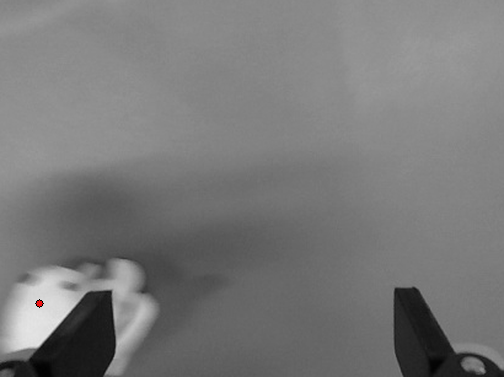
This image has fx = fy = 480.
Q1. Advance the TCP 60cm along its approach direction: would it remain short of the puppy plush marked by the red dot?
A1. no

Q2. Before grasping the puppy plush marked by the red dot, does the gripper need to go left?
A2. yes

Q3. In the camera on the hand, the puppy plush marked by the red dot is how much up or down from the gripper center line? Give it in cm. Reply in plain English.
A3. Shift 17.0cm down to line up.

